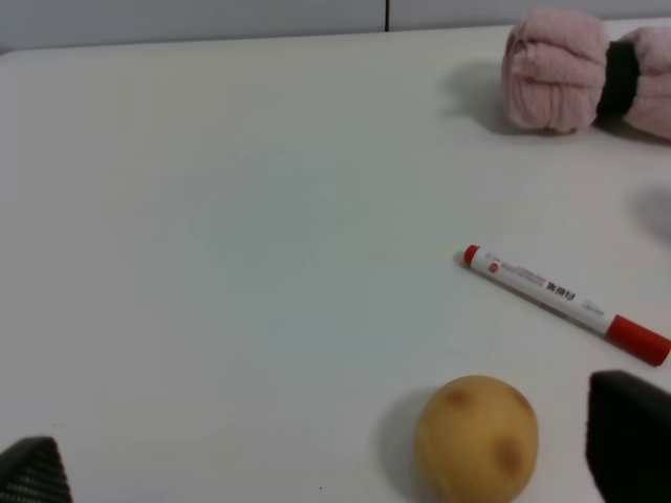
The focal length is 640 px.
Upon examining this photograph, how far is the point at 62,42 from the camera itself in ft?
2.255

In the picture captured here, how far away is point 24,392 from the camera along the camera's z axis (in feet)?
1.350

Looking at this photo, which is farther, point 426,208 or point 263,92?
point 263,92

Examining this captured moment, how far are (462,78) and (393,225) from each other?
0.212 m

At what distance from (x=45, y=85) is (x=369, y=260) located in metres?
0.388

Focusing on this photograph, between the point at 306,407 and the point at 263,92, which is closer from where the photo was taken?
the point at 306,407

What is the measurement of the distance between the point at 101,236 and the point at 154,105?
168mm

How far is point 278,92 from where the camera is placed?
0.621 m

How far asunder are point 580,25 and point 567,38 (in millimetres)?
16

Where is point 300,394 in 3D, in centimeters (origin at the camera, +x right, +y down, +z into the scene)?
(-2.1, 9.4, 40.7)

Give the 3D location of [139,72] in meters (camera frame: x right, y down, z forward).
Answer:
(-0.195, -0.176, 0.646)

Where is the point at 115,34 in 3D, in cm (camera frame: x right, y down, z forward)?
(-23.1, -22.6, 68.1)

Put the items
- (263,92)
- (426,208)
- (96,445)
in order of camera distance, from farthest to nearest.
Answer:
(263,92) → (426,208) → (96,445)

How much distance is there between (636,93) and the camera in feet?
1.765

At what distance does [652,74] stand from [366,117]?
241 millimetres

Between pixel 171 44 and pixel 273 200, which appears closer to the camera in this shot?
pixel 273 200

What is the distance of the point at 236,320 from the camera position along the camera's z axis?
44.6 centimetres

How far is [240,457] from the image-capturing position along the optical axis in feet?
1.250

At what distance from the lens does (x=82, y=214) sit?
1.692ft

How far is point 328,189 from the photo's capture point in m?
0.531

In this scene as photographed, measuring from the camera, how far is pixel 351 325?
0.441 m

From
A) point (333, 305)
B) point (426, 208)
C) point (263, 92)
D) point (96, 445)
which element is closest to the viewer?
point (96, 445)

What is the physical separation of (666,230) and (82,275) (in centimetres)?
44.2
